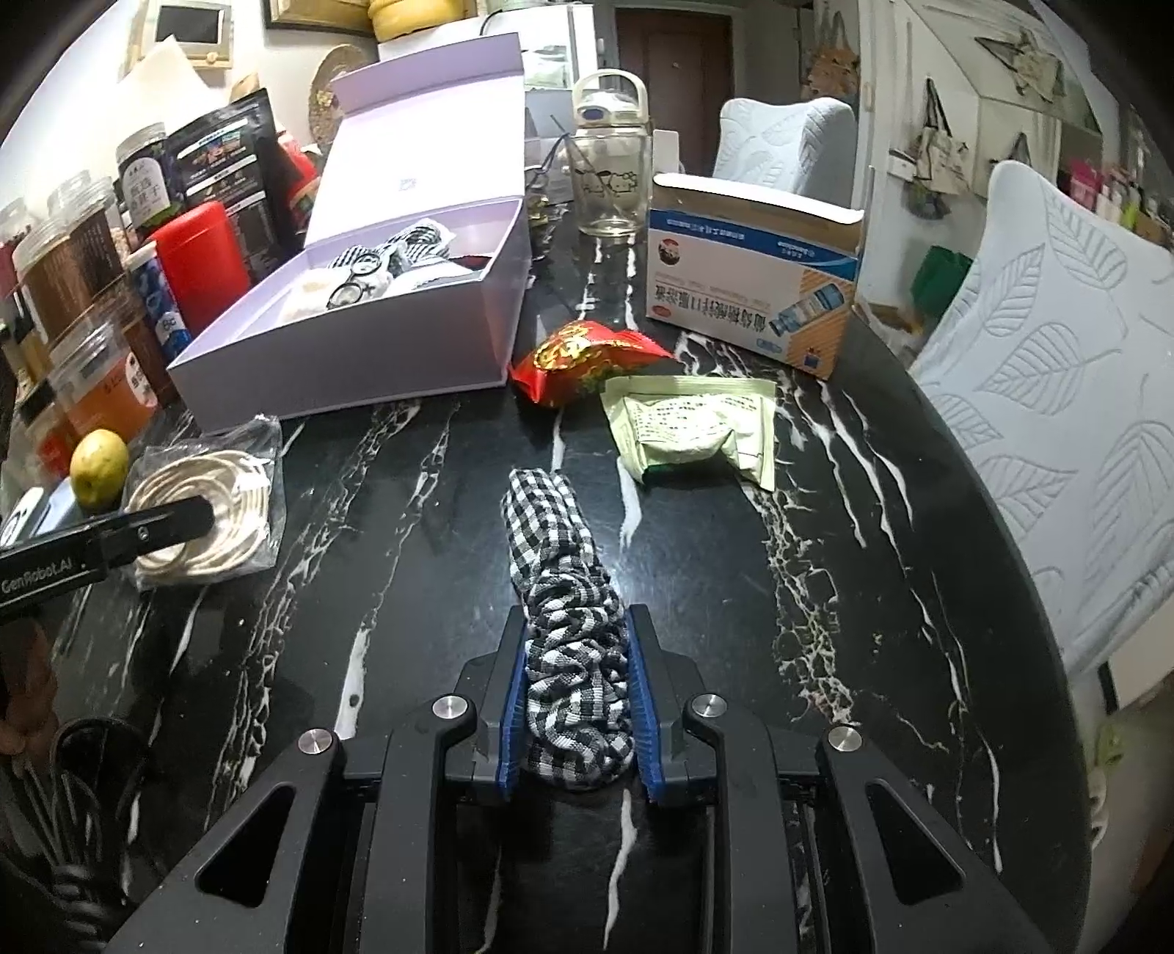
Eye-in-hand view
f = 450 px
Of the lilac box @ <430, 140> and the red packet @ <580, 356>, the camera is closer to the red packet.
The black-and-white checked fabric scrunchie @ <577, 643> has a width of 23 mm.
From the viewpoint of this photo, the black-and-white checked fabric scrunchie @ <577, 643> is 101 mm away.
